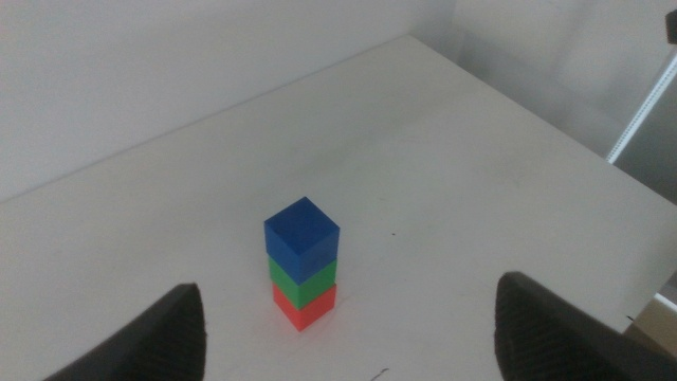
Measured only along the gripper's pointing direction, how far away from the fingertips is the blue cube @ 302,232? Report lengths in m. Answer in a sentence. The blue cube @ 302,232 lies ahead of the gripper tips, along the gripper axis, by 0.296 m.
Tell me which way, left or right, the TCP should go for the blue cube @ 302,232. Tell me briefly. The blue cube @ 302,232 lies to the gripper's left.
